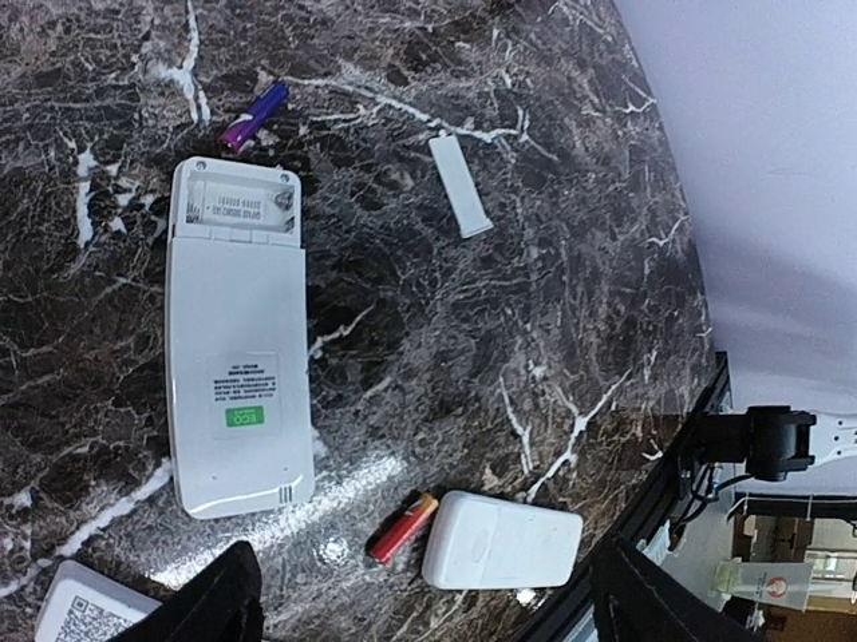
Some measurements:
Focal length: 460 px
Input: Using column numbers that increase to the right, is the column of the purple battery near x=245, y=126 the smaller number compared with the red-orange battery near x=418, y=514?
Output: yes
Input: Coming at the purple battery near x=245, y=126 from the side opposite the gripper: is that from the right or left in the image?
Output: left
